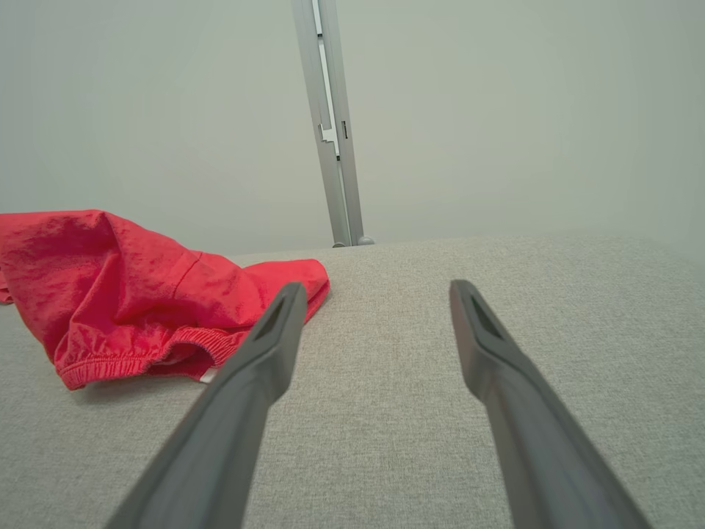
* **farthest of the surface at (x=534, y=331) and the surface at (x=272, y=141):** The surface at (x=272, y=141)
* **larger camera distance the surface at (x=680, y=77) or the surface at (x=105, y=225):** The surface at (x=680, y=77)
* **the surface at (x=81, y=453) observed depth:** 25.2 cm
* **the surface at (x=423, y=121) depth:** 73.2 cm
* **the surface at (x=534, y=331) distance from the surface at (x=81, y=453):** 35.7 cm
